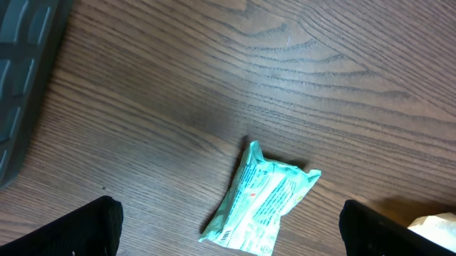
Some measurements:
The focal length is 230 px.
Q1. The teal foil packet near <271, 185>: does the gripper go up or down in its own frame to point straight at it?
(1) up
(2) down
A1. (2) down

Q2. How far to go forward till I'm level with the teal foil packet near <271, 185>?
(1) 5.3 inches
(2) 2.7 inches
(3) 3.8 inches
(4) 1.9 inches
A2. (3) 3.8 inches

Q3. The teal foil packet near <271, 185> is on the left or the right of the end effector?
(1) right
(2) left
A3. (1) right

